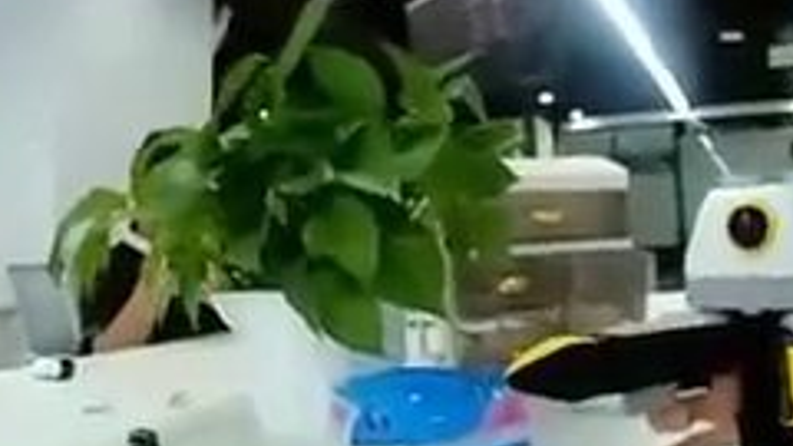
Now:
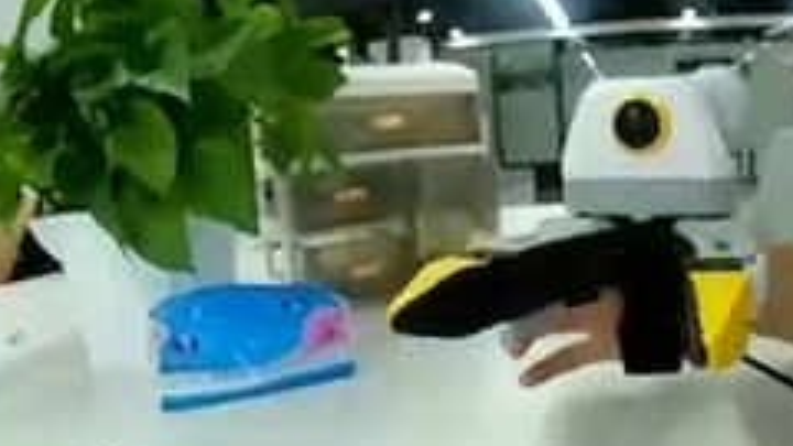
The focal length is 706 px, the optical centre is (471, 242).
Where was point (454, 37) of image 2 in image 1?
[575, 119]
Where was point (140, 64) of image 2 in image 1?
[341, 161]
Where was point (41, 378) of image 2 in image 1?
[211, 441]
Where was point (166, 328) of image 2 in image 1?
[357, 406]
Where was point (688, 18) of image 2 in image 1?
out of view
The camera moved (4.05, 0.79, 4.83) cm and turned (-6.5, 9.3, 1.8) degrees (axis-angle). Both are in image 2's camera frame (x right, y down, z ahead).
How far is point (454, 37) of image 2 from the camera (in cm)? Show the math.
In image 1: (575, 119)
Lens distortion: small
Corrected for the turn = (575, 119) rotated by (6.5, -9.3, -1.8) degrees = (456, 35)
Parallax in x = 456 − 454 = 2 px, too small to triangulate
Depth by eye ≈ 553.7 cm
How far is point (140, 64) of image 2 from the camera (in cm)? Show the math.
In image 1: (341, 161)
Lens distortion: too large to triangulate
Depth by eye ≈ 40.3 cm
